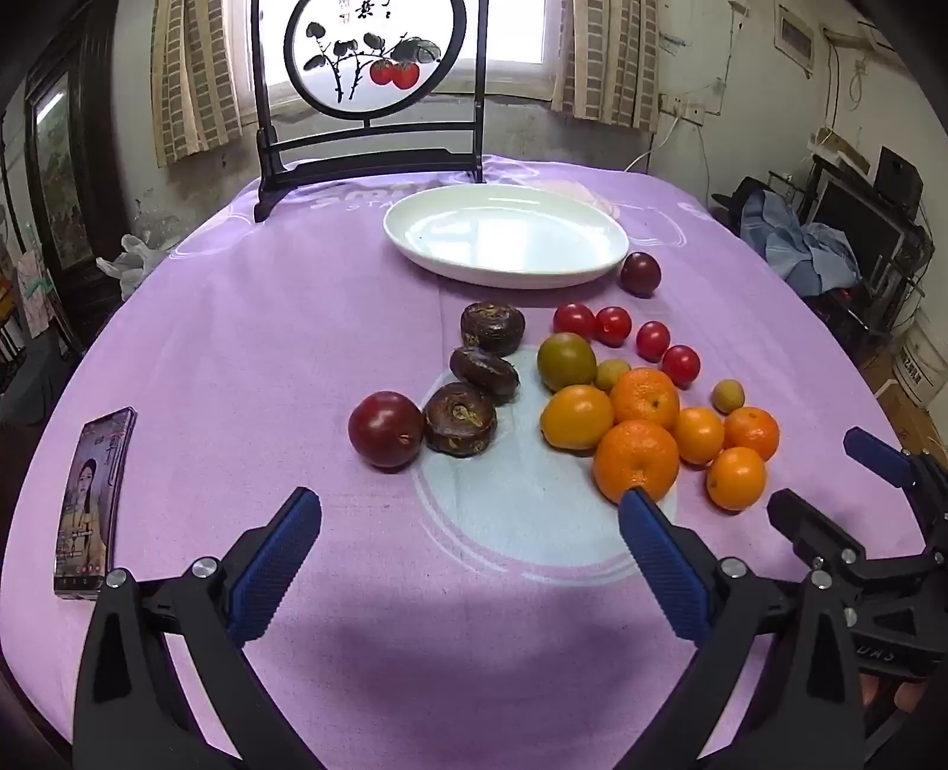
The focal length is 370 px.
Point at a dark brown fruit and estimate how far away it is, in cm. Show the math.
Pixel: (459, 413)
Edges: (424, 409), (495, 430)
Span in pixels = √((495 - 424)² + (430 - 409)²) = 74 px
Actual span ≈ 4.0 cm
Depth = focal length × actual span / span in pixels = 370 × 4.0 / 74 = 20.0 cm
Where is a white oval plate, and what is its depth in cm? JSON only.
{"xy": [502, 236], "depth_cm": 37.4}
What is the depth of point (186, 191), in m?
0.904
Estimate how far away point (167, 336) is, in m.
0.260
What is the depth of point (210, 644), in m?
0.040
